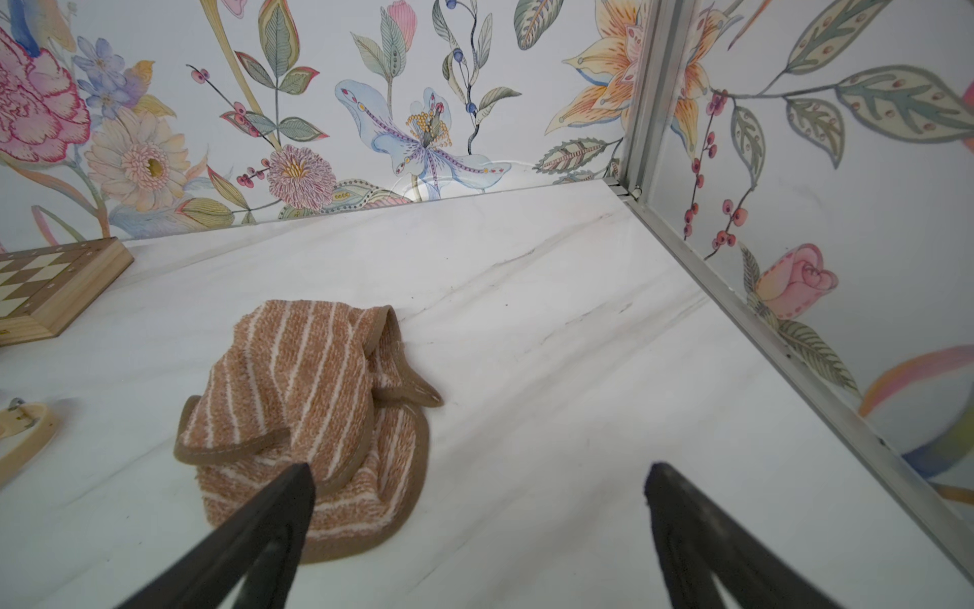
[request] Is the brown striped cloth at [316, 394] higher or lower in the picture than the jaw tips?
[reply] higher
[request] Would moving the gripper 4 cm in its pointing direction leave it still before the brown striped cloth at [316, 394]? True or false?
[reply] true
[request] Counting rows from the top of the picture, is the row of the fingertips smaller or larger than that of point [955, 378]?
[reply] larger
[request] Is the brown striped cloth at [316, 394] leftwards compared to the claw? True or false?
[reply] true
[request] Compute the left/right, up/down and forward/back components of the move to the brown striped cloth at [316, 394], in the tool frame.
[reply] left 8.8 cm, then down 4.1 cm, then forward 7.9 cm
